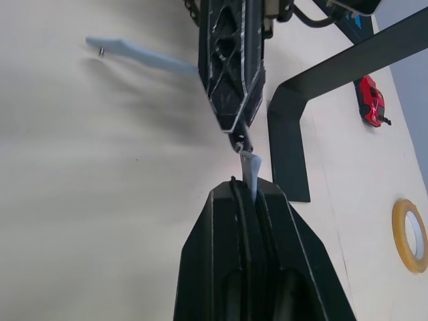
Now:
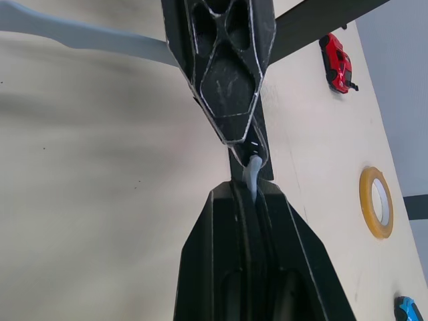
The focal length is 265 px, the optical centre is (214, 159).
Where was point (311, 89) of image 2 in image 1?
[346, 122]
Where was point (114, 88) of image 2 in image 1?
[189, 115]
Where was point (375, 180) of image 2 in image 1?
[408, 212]
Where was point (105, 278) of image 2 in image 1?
[178, 265]
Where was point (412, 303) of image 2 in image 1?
out of view
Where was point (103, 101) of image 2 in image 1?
[182, 125]
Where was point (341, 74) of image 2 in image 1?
[374, 109]
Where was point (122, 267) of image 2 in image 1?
hidden
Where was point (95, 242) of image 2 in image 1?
[172, 235]
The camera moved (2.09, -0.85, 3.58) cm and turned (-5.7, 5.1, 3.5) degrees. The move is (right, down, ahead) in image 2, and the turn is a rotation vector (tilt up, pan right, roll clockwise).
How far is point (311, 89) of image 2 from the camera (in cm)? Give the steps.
Same point in image 1: (346, 122)
Lens distortion: small
With the camera's turn undone = (346, 122) rotated by (5.7, -5.1, -3.5) degrees = (317, 89)
Disparity in x = 317 - 311 = 6 px, too small to triangulate
Depth: about 35.5 cm
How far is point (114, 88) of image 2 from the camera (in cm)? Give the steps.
Same point in image 1: (189, 115)
Lens distortion: small
With the camera's turn undone = (189, 115) rotated by (5.7, -5.1, -3.5) degrees = (161, 89)
Disparity in x = 161 - 114 = 47 px
Pixels from centre = 161 - 214 = -53 px
Depth = (focal length * move right - pixels from centre * move ahead) / disparity = (265 * 2.09 - (-53) * 3.58) / 47 = (553.85 - (-189.74)) / 47 = 743.59 / 47 = 15.8 cm
